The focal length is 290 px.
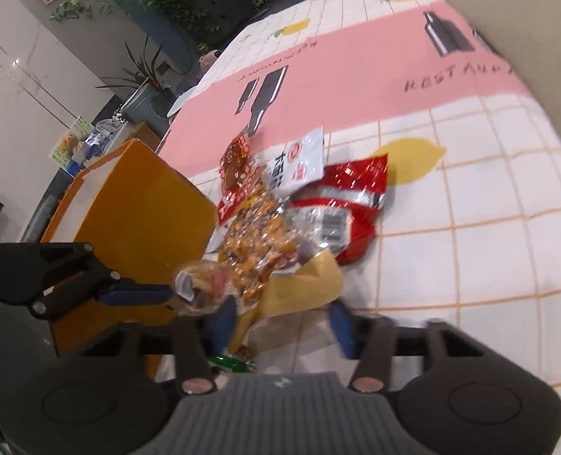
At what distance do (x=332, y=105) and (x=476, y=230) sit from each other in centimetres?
19.4

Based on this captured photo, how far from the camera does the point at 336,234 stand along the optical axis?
6.58 inches

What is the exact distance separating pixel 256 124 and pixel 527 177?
0.953ft

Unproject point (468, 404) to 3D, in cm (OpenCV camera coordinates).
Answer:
(3.8, 3.5, 4.2)

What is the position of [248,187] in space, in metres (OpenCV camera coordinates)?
(-0.025, -0.032, 0.228)

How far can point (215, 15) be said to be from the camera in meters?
2.322

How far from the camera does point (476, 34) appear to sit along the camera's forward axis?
22.7 centimetres

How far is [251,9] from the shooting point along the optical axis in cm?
293.3

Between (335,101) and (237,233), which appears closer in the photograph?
(237,233)

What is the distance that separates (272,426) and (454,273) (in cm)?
13.5

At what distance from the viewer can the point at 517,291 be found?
11.2 cm

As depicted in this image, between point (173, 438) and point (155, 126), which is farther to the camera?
point (155, 126)

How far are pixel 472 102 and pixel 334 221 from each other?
0.157 m

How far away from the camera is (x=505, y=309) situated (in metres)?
0.112

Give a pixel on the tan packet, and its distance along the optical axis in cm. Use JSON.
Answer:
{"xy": [299, 289], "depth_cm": 14.9}

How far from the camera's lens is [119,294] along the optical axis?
15.4 centimetres

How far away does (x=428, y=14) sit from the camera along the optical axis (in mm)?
288

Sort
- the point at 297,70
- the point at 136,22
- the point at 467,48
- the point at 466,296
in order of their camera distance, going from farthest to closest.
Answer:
1. the point at 136,22
2. the point at 297,70
3. the point at 467,48
4. the point at 466,296
